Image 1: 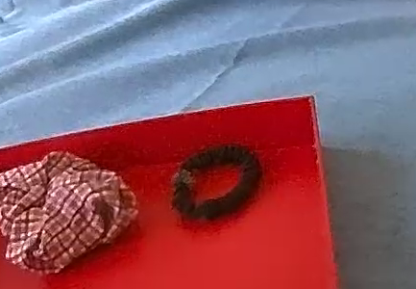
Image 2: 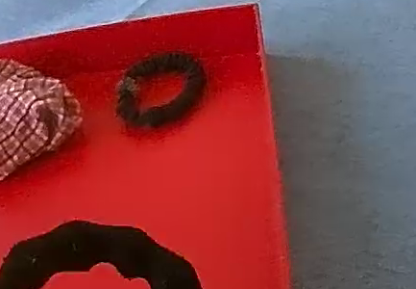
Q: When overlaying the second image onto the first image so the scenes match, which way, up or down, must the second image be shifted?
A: down
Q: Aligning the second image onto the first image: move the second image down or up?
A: down
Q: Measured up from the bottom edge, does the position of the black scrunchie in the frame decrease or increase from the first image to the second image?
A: increase
